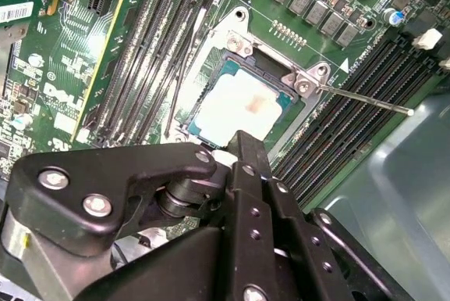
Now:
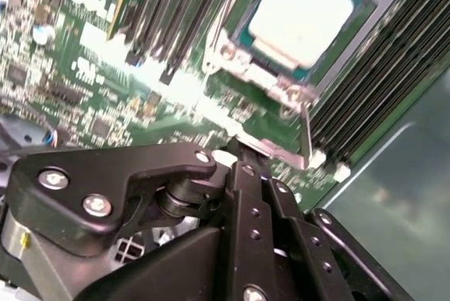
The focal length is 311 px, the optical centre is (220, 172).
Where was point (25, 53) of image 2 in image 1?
[7, 133]
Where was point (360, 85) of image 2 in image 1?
[297, 164]
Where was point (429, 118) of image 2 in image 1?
[354, 196]
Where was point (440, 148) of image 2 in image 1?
[358, 227]
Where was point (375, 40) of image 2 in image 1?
[307, 129]
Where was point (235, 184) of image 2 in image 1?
on the gripper
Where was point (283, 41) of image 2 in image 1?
[225, 133]
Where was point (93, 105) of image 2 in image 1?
hidden
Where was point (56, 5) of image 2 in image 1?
[32, 98]
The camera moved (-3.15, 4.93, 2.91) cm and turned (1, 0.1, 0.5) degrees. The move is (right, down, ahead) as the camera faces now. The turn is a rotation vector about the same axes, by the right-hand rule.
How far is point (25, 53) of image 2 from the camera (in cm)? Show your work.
Same point in image 1: (7, 133)
Lens distortion: small
Without the rotation = (7, 133) rotated by (-1, -0.1, -0.5) degrees = (6, 140)
Disparity in y = 140 - 53 = 87 px
Pixels from centre = 140 - 172 = -32 px
Depth = (focal length × move down - pixels from centre × move ahead) / disparity = (311 × 4.93 - (-32) × 2.91) / 87 = (1533.23 - (-93.12)) / 87 = 1626.35 / 87 = 18.7 cm
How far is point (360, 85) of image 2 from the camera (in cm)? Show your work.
Same point in image 1: (297, 164)
Lens distortion: small
Without the rotation = (297, 164) rotated by (-1, -0.1, -0.5) degrees = (296, 169)
Disparity in y = 169 - 85 = 84 px
Pixels from centre = 169 - 172 = -3 px
Depth = (focal length × move down - pixels from centre × move ahead) / disparity = (311 × 4.93 - (-3) × 2.91) / 84 = (1533.23 - (-8.73)) / 84 = 1541.96 / 84 = 18.4 cm
